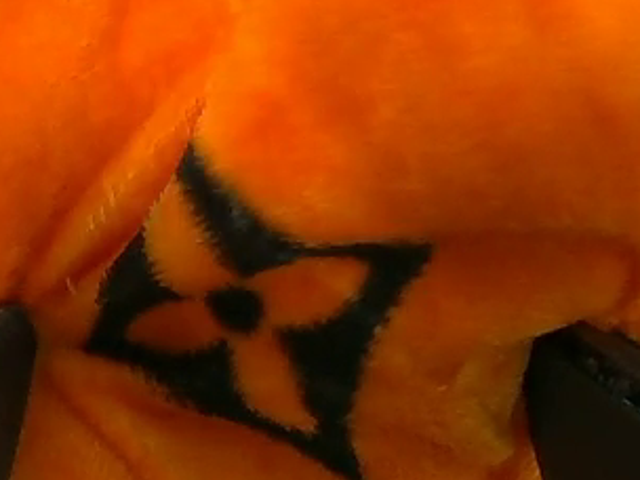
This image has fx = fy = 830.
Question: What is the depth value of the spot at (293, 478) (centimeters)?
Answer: Roughly 14.0 centimeters.

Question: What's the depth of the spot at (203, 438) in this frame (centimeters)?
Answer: Its depth is about 14.1 centimeters.

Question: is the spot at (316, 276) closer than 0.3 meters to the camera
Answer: yes

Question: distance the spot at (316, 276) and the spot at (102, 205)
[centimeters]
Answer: I get 3.6 centimeters.

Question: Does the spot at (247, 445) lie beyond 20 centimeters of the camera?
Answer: no

